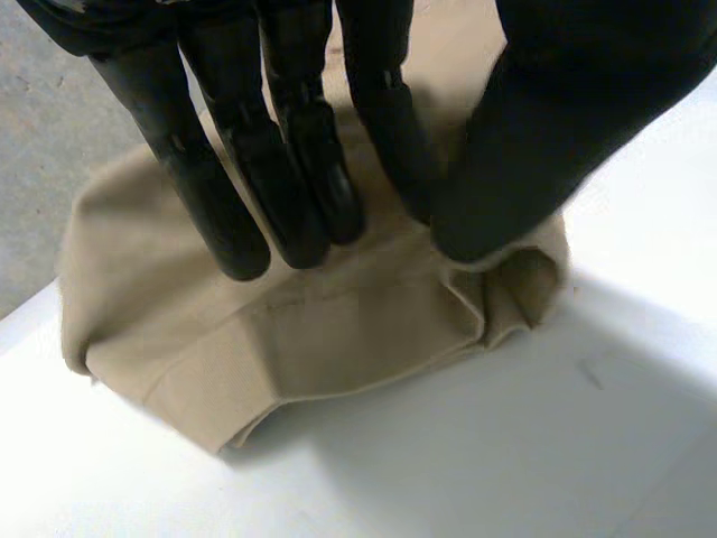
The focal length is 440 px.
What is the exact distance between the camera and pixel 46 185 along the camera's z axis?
48.0 centimetres

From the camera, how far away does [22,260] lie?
496 millimetres

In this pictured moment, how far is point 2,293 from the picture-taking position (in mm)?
499

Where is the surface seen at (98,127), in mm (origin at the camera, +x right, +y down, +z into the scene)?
(-288, -161, 481)

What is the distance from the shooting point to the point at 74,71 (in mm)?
455

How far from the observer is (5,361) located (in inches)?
12.93

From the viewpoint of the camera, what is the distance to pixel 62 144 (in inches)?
18.62

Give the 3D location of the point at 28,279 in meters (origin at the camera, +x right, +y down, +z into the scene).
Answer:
(-0.384, 0.008, 0.505)

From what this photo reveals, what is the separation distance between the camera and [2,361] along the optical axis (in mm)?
330

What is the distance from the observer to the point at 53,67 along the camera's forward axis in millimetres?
447

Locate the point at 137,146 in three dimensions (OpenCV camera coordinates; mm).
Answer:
(-256, -145, 502)

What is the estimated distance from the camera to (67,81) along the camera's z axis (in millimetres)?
456
